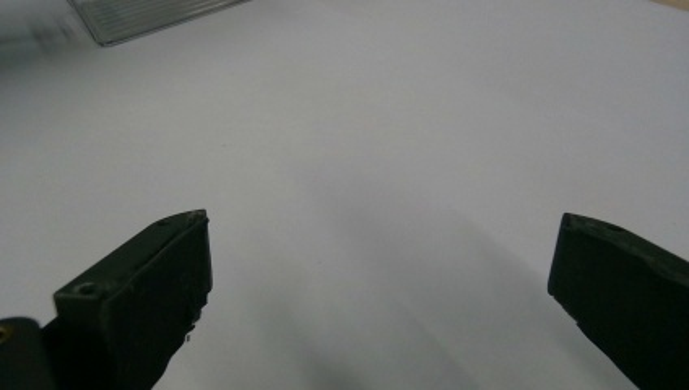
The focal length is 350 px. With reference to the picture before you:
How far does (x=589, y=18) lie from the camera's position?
0.285 m

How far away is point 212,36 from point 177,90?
7.4cm

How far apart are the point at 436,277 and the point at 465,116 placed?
110mm

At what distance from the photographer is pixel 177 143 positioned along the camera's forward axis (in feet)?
0.672

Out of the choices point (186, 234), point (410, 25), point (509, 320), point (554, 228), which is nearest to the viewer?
point (186, 234)

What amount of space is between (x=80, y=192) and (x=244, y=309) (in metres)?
0.117

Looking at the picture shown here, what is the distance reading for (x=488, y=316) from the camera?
13.5cm

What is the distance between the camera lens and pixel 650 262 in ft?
0.217

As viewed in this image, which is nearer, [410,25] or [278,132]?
[278,132]

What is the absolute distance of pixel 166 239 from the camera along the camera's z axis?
0.071 metres

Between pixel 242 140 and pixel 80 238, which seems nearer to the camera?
pixel 80 238

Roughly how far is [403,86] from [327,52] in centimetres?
6.9

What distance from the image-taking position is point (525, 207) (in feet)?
0.546

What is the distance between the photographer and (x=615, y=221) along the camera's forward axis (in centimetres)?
15.9

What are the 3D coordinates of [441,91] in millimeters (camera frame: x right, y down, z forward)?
(62, -66, 228)

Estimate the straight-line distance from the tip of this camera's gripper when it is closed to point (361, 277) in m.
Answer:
0.044

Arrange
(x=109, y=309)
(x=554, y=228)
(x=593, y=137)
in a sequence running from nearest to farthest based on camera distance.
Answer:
(x=109, y=309), (x=554, y=228), (x=593, y=137)

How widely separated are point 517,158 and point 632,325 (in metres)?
0.131

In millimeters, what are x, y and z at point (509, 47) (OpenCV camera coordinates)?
(122, -109, 260)

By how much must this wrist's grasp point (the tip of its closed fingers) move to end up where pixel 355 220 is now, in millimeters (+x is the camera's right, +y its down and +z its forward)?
(-4, 5, 53)

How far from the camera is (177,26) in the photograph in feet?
0.977

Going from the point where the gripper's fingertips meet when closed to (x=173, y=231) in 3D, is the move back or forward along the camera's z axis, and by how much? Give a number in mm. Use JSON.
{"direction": "back", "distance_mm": 38}

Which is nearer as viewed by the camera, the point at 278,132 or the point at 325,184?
the point at 325,184

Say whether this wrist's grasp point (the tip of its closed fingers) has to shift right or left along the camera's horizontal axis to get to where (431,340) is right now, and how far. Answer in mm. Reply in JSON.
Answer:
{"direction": "right", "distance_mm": 23}

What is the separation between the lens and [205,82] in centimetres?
24.4

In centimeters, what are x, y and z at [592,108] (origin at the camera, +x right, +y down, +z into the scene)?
(15.0, -5.2, 21.2)

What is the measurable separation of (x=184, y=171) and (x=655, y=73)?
0.303 m
